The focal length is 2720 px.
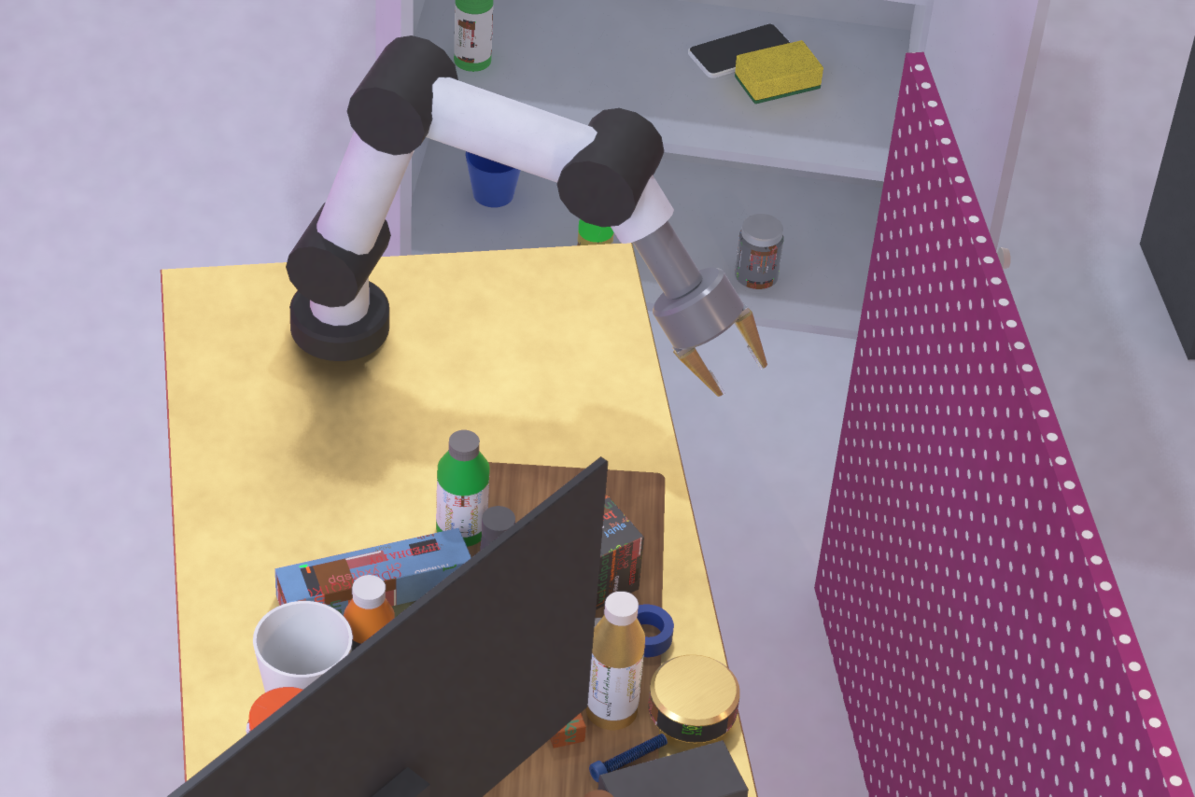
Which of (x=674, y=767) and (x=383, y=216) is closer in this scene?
(x=674, y=767)

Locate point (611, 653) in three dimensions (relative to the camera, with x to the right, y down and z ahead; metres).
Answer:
(0.013, 0.233, 2.489)

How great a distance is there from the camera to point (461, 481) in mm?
2652

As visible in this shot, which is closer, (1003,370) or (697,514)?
(1003,370)

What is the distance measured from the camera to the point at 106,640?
134.89 inches

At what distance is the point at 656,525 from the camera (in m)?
2.751

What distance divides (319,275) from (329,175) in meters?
1.279

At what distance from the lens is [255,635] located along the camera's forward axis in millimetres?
2483

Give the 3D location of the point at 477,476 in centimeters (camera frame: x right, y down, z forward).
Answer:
(-11.7, 7.6, 265.6)

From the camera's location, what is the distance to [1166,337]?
3926 mm

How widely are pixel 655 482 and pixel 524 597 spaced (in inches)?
24.60

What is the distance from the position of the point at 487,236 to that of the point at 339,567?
55.12 inches

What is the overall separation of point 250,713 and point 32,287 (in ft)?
5.320

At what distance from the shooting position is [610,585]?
2655 mm

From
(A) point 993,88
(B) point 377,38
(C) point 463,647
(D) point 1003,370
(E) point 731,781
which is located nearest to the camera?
(C) point 463,647

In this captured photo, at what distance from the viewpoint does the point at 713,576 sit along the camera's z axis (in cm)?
355.7

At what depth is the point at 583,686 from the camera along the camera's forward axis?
237.0cm
